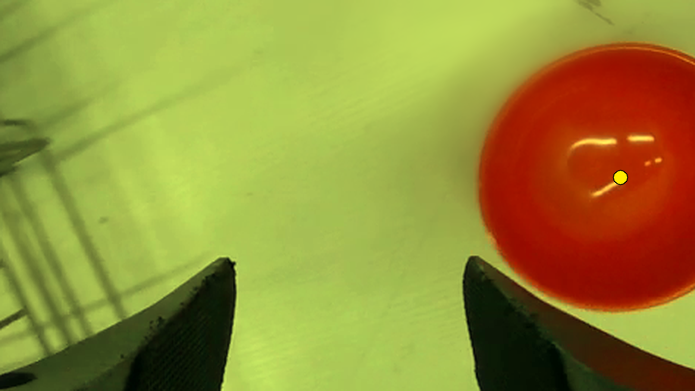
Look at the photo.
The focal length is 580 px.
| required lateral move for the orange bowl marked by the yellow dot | Right |
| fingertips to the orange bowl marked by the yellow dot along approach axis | 9.6 cm |
